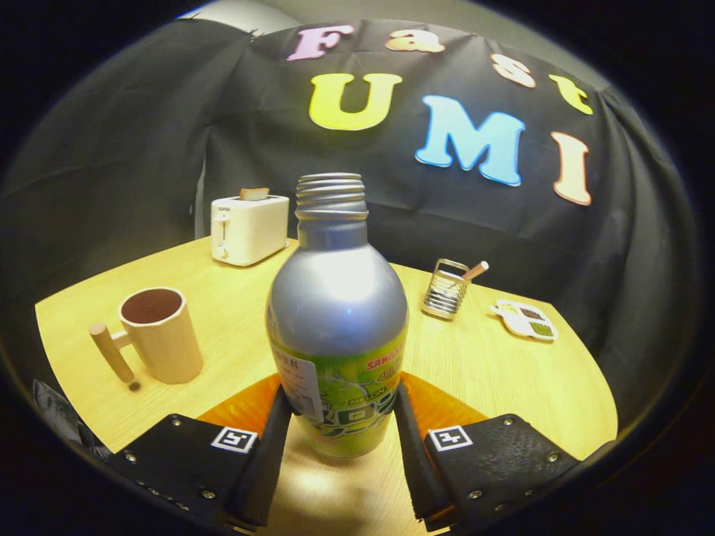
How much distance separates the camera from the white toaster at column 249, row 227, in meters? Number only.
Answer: 0.510
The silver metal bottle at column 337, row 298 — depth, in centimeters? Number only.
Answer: 7.9
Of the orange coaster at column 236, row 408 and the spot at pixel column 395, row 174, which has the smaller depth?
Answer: orange coaster at column 236, row 408
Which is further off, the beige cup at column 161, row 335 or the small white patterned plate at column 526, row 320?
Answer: small white patterned plate
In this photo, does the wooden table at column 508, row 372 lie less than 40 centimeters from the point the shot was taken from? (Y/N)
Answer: Y
